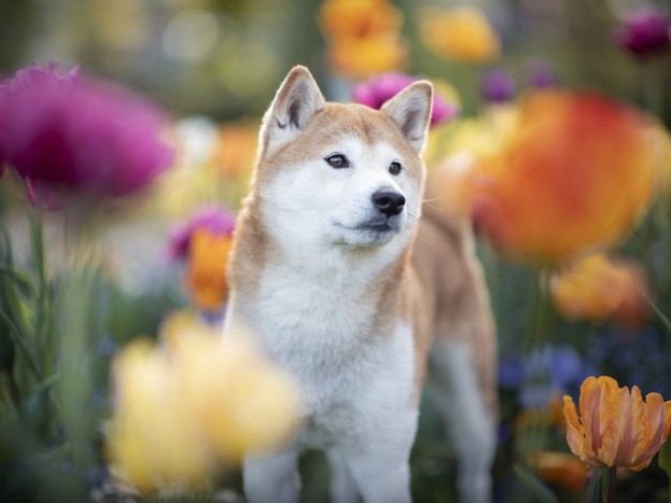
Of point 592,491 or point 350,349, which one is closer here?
point 592,491

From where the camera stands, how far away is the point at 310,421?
2.13 m

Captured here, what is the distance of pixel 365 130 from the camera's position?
218 centimetres

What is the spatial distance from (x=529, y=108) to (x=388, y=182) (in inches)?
26.7

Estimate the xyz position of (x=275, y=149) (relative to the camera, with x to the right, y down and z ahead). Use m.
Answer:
(-0.20, -0.33, 2.20)

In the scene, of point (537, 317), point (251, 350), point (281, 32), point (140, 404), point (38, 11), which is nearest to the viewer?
point (140, 404)

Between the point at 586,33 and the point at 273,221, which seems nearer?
the point at 273,221

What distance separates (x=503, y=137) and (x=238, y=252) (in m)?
1.58

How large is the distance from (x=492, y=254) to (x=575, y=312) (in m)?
0.65

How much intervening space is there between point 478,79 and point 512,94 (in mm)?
469

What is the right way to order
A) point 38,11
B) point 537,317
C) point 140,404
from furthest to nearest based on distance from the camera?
1. point 38,11
2. point 537,317
3. point 140,404

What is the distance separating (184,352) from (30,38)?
8.41 m

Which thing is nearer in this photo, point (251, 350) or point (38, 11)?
point (251, 350)

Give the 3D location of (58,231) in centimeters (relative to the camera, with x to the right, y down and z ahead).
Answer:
(-93, -7, 225)

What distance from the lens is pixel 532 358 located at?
6.96 feet

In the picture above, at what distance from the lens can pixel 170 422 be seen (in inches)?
41.2

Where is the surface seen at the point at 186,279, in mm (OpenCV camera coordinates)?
(-676, 127, 3062)

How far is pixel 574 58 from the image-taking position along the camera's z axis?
8880 mm

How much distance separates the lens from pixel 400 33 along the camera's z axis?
982cm

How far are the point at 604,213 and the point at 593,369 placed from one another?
2.50m

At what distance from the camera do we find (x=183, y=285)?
3.76 meters

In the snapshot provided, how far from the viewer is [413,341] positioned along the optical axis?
2290 mm

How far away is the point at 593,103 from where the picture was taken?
119 centimetres
